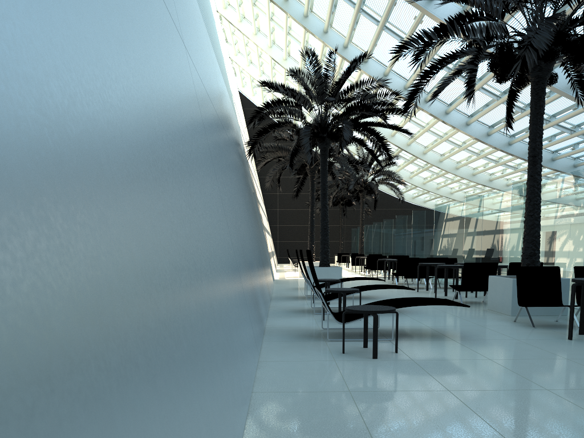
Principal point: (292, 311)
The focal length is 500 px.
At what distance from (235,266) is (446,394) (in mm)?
2374

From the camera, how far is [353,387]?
13.8 ft

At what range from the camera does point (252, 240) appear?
958cm

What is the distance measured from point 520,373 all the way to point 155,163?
382 cm

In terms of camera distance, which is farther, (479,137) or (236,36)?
(236,36)

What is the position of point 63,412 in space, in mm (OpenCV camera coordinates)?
(-452, 200, 984)

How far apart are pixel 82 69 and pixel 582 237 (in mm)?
9954

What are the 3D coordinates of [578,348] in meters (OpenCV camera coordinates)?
(3.35, 0.43, 5.83)

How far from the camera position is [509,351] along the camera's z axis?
18.6 ft

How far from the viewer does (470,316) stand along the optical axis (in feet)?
28.2

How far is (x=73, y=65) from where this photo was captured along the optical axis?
1.51m

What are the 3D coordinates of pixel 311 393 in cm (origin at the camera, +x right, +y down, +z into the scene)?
(16, 66, 404)

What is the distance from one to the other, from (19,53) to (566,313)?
30.3ft

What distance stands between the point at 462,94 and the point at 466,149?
5117mm

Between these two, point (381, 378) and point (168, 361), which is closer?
point (168, 361)

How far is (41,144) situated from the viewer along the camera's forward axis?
1.16 meters

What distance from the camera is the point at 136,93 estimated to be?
2.30 m

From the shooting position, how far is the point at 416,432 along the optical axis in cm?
318

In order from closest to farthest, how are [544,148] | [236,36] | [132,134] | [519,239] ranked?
1. [132,134]
2. [519,239]
3. [544,148]
4. [236,36]

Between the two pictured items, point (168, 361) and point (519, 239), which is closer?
point (168, 361)

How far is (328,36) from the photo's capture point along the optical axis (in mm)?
19435

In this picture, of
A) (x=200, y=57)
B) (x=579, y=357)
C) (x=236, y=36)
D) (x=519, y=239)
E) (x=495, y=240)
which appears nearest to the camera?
(x=579, y=357)

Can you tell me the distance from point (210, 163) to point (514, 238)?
867 cm
